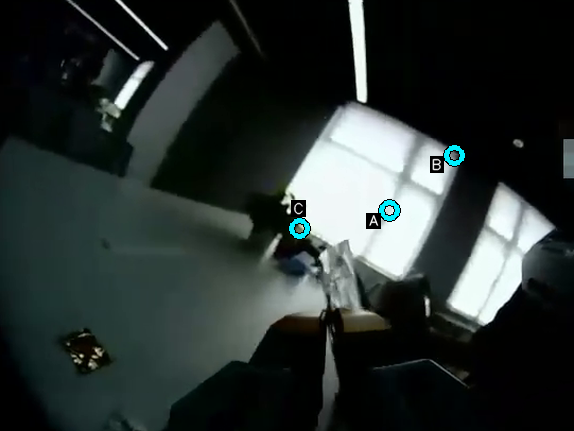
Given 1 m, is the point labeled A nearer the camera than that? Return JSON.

{"answer": false}

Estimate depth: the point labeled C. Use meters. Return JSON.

{"answer_m": 1.26}

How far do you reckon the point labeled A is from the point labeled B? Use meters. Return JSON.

{"answer_m": 1.13}

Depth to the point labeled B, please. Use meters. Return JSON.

{"answer_m": 2.11}

